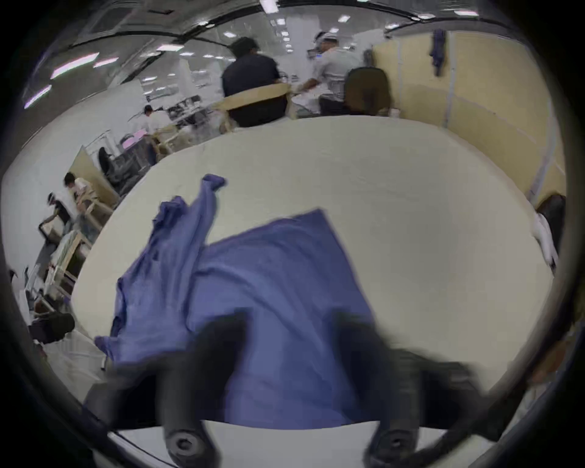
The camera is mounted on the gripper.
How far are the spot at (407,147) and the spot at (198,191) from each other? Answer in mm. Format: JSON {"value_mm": 709}
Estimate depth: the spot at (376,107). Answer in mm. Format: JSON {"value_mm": 994}
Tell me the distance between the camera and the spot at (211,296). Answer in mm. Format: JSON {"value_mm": 244}
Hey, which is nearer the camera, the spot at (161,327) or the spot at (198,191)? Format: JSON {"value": "spot at (161,327)"}
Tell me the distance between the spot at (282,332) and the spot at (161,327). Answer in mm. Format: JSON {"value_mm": 216}
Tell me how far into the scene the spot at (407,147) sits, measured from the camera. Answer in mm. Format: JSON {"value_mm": 469}
